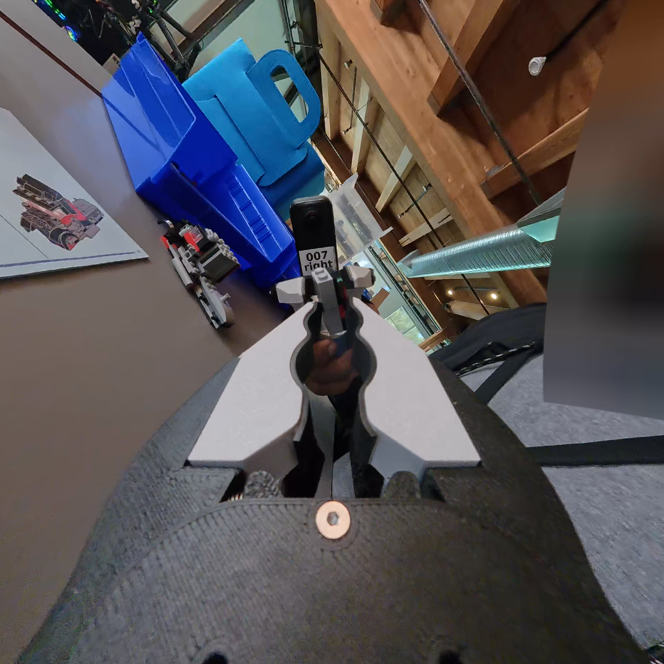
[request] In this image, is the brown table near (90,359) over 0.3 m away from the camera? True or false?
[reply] False
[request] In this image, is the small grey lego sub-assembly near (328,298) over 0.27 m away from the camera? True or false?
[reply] False
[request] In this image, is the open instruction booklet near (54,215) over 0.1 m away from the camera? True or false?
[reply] True
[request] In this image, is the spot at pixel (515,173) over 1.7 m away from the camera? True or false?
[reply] True
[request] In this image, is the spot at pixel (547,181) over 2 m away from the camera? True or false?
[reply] True
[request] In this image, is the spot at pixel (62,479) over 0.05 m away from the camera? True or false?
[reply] True
